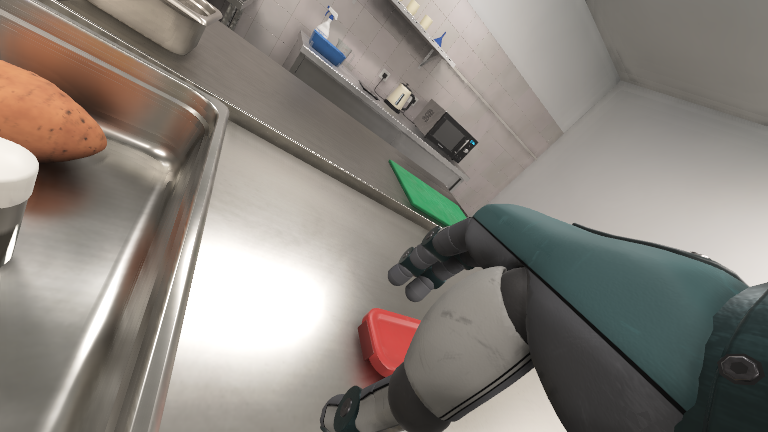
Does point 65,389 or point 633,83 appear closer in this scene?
point 65,389

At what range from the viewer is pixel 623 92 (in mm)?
3245

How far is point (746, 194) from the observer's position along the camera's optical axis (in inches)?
88.11

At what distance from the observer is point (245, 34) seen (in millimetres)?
2245

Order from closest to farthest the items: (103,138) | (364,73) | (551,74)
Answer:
(103,138) < (364,73) < (551,74)

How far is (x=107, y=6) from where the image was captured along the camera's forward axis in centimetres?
52.5

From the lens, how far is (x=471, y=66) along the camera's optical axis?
2812 millimetres

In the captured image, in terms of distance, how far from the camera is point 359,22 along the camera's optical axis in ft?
7.79

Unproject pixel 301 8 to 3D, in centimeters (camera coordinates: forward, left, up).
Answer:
(222.9, 62.9, 158.1)

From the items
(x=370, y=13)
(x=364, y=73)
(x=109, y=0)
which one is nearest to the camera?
(x=109, y=0)

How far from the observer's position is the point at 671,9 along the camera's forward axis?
6.869ft

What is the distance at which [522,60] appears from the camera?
2.90 metres

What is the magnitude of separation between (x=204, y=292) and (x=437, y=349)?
312mm

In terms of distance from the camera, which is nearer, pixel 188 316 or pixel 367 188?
pixel 188 316

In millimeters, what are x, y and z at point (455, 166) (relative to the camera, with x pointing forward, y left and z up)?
(2670, -653, 452)

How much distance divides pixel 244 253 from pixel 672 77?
150.87 inches

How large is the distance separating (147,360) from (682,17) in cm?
331.1

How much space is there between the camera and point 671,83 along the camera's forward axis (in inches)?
107.41

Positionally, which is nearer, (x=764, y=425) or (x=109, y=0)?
(x=764, y=425)

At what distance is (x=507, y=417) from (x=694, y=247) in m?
2.91

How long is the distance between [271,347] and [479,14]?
3089 mm

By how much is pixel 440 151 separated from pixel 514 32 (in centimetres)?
129.3

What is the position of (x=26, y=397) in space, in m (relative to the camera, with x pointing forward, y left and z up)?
(0.185, 0.226, -0.115)
